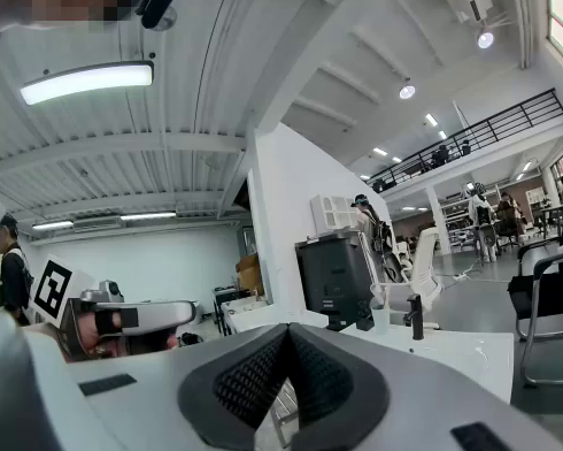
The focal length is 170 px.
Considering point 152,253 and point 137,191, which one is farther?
point 152,253

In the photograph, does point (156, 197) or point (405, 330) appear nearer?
point (405, 330)

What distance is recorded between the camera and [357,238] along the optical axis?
4.696 feet

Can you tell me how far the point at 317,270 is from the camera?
1.51m

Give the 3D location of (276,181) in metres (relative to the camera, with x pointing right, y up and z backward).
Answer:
(-0.055, 0.455, -1.779)

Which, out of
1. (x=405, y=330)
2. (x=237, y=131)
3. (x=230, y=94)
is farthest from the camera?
(x=237, y=131)

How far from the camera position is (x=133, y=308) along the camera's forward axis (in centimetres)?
13.1

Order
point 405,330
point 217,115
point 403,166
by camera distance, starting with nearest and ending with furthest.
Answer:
point 405,330 → point 217,115 → point 403,166

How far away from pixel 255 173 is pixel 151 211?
3144 millimetres

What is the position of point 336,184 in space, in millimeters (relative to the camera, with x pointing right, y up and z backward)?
(1136, 871, -3542)

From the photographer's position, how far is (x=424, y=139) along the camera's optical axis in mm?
4544

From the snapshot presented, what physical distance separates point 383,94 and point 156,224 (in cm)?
769.1

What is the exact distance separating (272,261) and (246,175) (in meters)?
1.78

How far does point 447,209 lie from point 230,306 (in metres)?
6.09

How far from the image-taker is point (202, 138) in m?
2.02

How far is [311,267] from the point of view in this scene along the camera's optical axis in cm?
156.6

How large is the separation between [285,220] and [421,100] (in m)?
6.21

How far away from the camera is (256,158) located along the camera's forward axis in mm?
1777

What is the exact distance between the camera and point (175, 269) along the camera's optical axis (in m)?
3.73

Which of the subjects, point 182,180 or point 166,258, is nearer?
point 182,180

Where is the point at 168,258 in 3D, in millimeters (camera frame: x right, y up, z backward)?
(-2710, -734, -3741)

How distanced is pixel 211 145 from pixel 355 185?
3173 mm

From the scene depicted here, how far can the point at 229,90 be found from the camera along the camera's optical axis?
5.076ft
